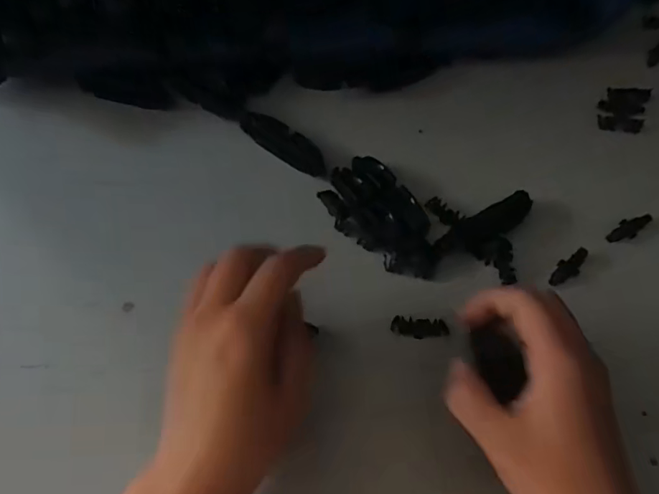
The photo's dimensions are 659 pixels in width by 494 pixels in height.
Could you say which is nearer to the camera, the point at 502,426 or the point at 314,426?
the point at 502,426

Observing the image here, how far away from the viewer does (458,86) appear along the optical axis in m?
0.451

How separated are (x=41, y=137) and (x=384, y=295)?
28.2 cm

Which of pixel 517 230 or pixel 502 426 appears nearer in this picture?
pixel 502 426

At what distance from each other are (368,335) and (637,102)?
0.305 meters

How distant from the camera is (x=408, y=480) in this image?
1.012 ft

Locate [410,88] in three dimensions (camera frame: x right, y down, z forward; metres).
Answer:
(0.070, -0.137, 0.448)

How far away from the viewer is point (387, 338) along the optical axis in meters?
0.337

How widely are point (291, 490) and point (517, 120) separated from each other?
1.078 ft

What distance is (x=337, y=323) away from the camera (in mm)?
332

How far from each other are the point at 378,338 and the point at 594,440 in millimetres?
138

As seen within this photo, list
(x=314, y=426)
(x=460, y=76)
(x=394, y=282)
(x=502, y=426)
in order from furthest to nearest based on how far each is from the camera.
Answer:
1. (x=460, y=76)
2. (x=394, y=282)
3. (x=314, y=426)
4. (x=502, y=426)

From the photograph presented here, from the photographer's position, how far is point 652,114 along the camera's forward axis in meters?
0.431

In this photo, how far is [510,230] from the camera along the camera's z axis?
366 mm

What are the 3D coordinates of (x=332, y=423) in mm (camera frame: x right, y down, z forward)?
(2, 107, 313)

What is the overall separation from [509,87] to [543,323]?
0.884 ft

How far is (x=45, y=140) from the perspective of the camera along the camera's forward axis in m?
0.384

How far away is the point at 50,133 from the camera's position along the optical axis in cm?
38.9

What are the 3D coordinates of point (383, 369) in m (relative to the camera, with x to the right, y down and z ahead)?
(0.035, 0.079, 0.331)

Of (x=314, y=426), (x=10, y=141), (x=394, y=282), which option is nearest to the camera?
(x=314, y=426)

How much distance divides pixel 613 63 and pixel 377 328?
13.28 inches

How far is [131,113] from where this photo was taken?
1.349 ft

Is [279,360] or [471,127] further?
[471,127]
